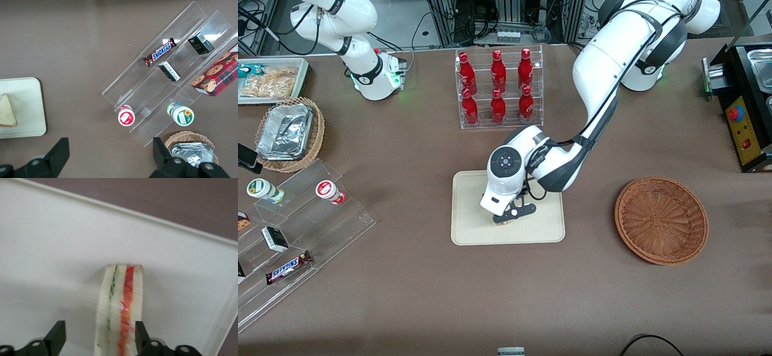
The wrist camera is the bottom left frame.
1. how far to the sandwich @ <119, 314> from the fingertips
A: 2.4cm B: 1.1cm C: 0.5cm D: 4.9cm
A: 2.4cm
